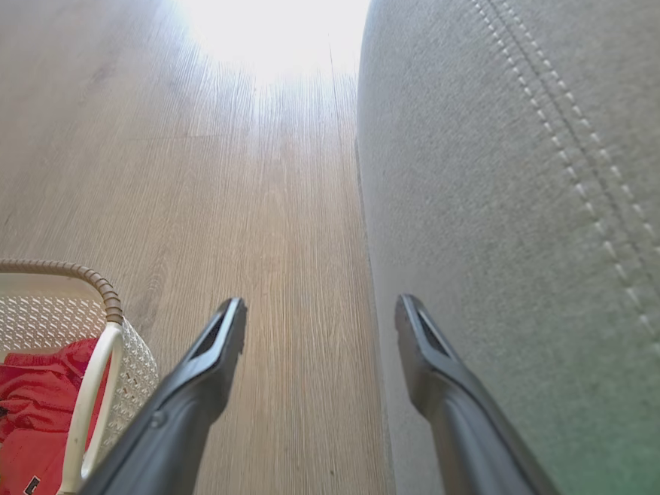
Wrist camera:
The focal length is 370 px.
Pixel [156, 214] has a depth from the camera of 512 millimeters.
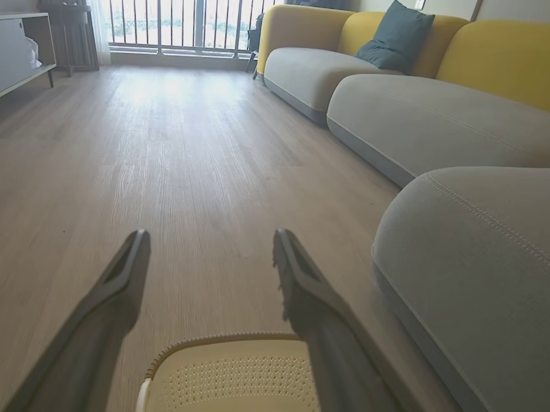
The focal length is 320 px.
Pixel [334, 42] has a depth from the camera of 2490 millimeters.
